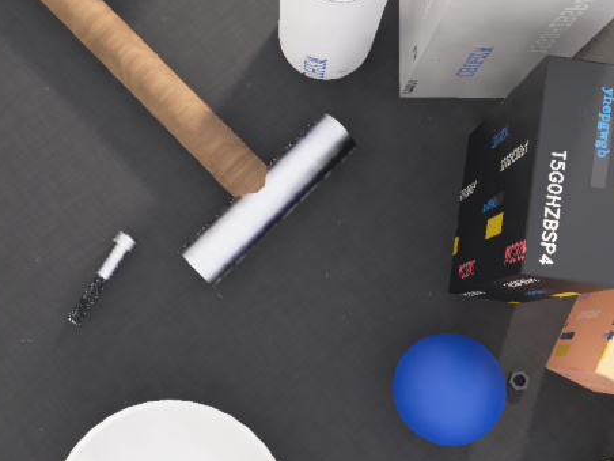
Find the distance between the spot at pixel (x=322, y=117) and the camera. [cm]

52.2

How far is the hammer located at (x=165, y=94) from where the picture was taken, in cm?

51.6

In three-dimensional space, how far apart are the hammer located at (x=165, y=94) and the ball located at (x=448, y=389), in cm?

21.4

